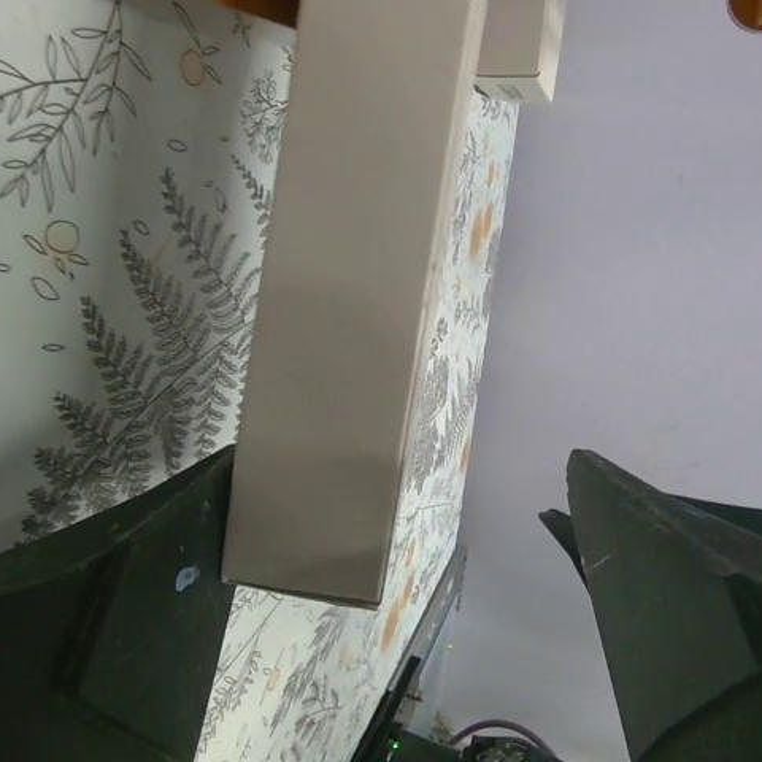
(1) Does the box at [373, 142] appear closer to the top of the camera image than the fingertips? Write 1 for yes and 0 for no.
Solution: 1
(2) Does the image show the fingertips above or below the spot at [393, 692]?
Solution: Above
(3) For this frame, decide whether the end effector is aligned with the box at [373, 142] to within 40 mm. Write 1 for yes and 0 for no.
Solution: 0
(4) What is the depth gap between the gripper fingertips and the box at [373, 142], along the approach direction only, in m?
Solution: Roughly 0.031 m
